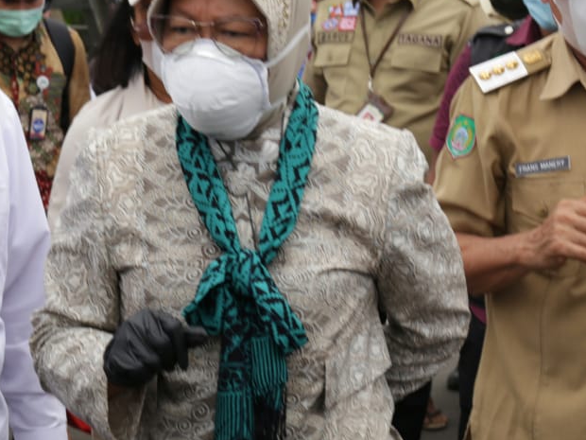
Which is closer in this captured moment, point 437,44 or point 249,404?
point 249,404

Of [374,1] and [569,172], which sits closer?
[569,172]

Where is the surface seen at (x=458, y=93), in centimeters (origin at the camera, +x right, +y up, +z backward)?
(40, 31, -335)

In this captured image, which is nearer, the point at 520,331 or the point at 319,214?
the point at 319,214

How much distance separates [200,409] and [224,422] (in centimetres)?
10

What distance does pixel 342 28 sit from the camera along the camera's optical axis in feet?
20.6

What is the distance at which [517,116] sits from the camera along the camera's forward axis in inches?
127

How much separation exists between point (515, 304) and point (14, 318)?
3.75ft

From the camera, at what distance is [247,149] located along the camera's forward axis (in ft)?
8.14

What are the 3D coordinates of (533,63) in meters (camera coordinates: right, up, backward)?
(0.56, 0.37, -3.28)

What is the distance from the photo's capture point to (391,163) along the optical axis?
2.48m

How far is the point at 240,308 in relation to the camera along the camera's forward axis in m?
2.31

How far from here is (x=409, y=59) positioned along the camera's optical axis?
598cm

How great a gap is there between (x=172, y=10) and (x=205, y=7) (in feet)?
0.25

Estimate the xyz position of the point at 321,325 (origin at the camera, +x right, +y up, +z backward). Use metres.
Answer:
(0.05, -0.18, -2.39)

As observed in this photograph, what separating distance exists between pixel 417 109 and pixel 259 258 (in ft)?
12.2

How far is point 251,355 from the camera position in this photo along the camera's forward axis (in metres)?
2.31

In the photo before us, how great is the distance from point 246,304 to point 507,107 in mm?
1164

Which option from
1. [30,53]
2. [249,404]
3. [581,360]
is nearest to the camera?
[249,404]

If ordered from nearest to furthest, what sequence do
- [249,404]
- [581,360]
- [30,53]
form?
1. [249,404]
2. [581,360]
3. [30,53]

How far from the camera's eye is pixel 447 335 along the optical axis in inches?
103

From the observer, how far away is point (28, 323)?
2.97m

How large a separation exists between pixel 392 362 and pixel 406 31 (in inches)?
141
